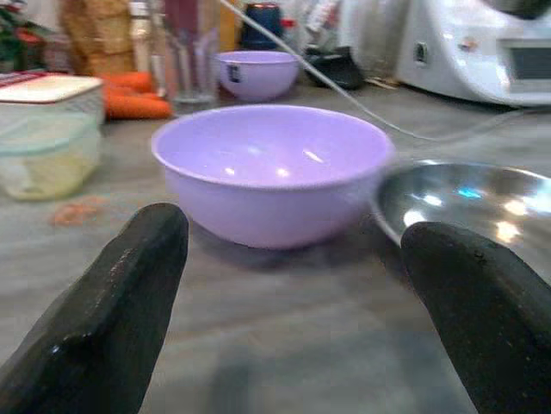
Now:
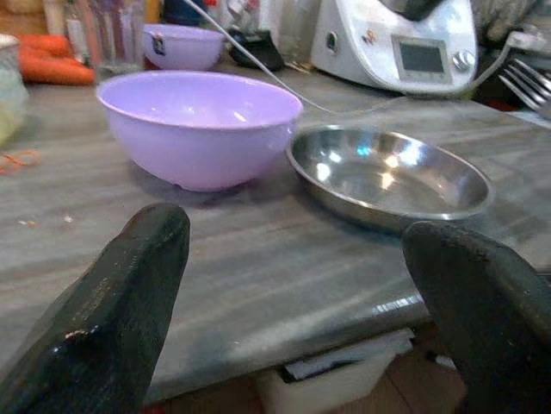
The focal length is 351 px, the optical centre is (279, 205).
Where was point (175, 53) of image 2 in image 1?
[250, 80]
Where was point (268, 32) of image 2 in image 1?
[348, 48]
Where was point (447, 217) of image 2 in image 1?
out of view
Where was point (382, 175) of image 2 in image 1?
[498, 225]
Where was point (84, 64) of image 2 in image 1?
[163, 97]
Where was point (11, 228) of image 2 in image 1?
[59, 294]
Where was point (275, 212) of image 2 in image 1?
[355, 281]
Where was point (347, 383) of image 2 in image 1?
out of view
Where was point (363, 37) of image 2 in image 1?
[461, 45]
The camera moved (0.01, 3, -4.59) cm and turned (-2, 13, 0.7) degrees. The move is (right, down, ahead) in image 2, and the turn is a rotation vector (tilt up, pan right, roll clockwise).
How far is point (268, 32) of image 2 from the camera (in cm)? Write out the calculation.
In image 1: (348, 48)
Lens distortion: small
Without the rotation = (348, 48) rotated by (2, -13, -0.7) degrees = (266, 36)
Parallax in y = 36 - 32 = 4 px, too small to triangulate
Estimated depth ≈ 65.5 cm
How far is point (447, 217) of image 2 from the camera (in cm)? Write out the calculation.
In image 1: out of view, so can't triangulate
Estimated depth ≈ 21.6 cm
